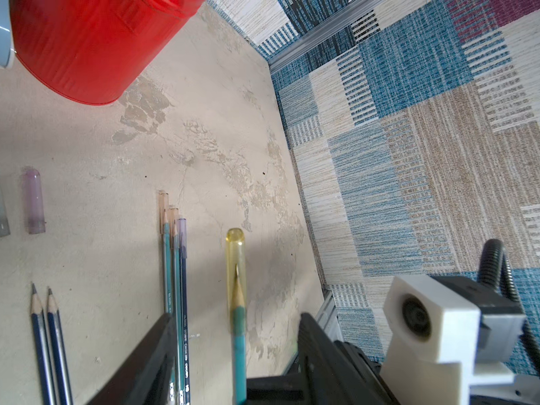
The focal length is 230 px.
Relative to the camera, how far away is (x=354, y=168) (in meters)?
0.689

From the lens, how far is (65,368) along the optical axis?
0.153 m

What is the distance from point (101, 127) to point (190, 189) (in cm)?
12.9

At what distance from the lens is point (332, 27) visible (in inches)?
27.12

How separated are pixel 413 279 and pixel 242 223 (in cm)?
29.4

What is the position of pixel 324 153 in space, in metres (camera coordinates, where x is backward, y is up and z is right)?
(-0.723, 0.142, 0.162)

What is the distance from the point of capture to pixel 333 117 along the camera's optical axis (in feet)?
2.312

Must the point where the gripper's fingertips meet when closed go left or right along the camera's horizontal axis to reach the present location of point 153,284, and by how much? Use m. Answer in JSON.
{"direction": "left", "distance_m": 0.113}

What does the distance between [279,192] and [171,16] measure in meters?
0.441

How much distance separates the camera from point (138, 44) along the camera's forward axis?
0.526ft

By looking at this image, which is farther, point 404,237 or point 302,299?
point 404,237

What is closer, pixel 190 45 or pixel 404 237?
pixel 190 45

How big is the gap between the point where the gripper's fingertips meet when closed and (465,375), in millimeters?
109

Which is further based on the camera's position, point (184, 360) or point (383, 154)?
point (383, 154)

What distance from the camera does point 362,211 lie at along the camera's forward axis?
2.246 feet

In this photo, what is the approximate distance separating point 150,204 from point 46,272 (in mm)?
110

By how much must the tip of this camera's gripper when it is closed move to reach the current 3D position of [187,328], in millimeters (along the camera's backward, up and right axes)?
(-158, -88, -83)

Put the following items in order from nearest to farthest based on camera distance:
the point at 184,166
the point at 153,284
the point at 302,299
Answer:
1. the point at 153,284
2. the point at 184,166
3. the point at 302,299

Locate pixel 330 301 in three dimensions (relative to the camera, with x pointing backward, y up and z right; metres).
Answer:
(-0.701, -0.272, 0.169)

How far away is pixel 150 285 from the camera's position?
227 millimetres

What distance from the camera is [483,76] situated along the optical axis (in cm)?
56.1

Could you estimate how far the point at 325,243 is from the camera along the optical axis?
736 mm

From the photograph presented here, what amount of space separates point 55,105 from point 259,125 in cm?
42.7

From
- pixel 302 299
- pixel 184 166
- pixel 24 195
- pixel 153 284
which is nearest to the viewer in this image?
pixel 24 195

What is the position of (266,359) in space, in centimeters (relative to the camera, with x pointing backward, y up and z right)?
(-37.6, -23.8, -0.8)

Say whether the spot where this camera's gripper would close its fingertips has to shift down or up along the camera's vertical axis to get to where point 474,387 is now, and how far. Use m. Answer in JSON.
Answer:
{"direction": "down", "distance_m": 0.034}

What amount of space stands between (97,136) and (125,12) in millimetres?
123
